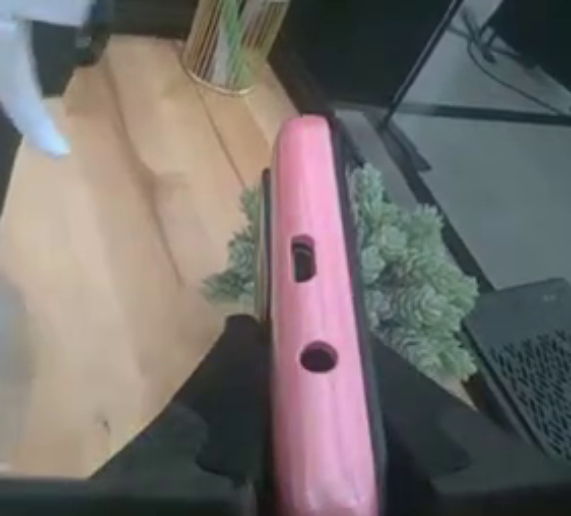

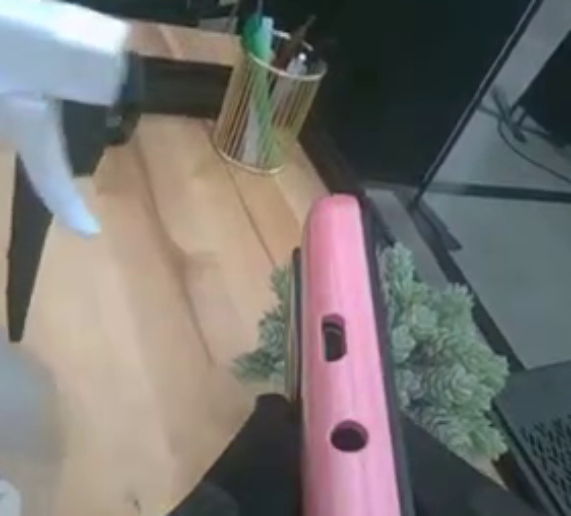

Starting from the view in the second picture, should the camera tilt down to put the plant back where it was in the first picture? yes
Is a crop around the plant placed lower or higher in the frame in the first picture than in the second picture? higher
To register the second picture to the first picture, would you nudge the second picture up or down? up
